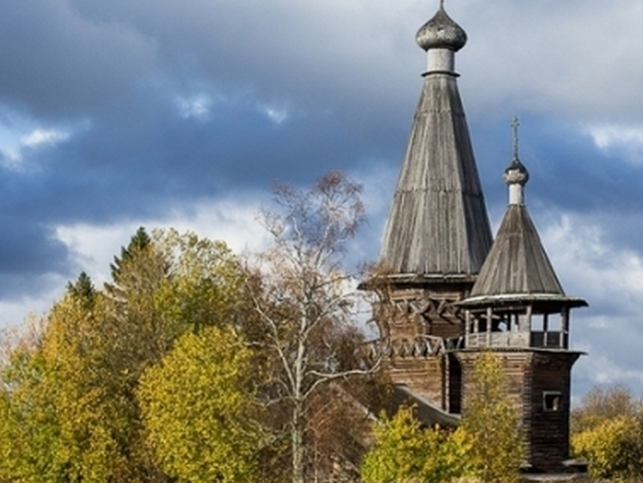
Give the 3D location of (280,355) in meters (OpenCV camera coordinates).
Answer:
(-0.97, 2.69, 35.99)

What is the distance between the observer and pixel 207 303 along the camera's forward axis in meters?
42.0

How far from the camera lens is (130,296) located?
42866 millimetres

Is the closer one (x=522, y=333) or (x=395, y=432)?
(x=395, y=432)

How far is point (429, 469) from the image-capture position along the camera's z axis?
33.0 metres

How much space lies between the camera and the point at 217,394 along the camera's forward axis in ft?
116

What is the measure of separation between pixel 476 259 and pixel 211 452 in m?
14.4

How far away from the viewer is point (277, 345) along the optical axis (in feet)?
117

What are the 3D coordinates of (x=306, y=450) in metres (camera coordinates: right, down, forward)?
(-0.36, 4.95, 35.98)

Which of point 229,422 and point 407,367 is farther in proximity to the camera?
point 407,367

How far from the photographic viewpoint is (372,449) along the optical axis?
1371 inches

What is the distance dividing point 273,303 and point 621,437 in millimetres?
33214

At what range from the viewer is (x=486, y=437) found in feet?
128

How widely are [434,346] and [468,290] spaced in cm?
215

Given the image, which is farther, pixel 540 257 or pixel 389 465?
pixel 540 257

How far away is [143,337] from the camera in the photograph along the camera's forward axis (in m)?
41.0

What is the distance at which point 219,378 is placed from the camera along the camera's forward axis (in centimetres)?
3525

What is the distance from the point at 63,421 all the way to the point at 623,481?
19.5 meters

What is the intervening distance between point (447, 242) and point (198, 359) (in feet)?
44.5

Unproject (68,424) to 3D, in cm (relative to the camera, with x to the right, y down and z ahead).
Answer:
(-641, 466, 3893)

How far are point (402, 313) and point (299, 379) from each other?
37.1 ft
